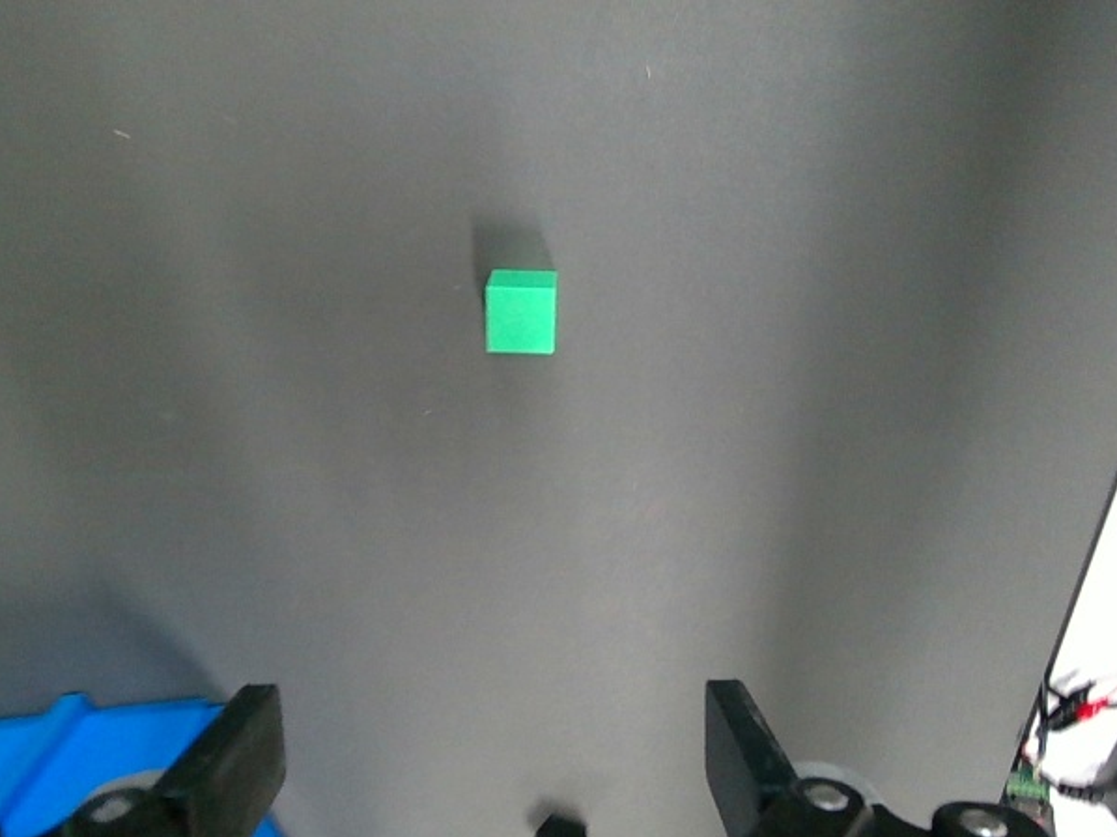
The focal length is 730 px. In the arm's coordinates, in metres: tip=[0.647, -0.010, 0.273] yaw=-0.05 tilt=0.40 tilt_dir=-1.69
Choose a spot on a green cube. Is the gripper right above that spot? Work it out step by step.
Green cube: at (520, 311)
Going straight down, the gripper lands at: (534, 338)
Gap right in the image ≈ -0.006 m
Gap up in the image ≈ 0.025 m
Image right, in the arm's axes = (cos(yaw), sin(yaw)) = (cos(-0.05), sin(-0.05)) = (0.999, -0.050)
Image up, in the arm's axes = (-sin(yaw), cos(yaw)) = (0.050, 0.999)
Move = gap right · image right + gap up · image up = -0.006 · (0.999, -0.050) + 0.025 · (0.050, 0.999) = (-0.005, 0.025) m
Target = tip + move = (0.647, -0.010) + (-0.005, 0.025) = (0.642, 0.015) m
Length of the move = √((-0.005)² + 0.025²) = 0.025 m
Lined up (within 0.02 m)? 0.025 ≥ 0.02, so no
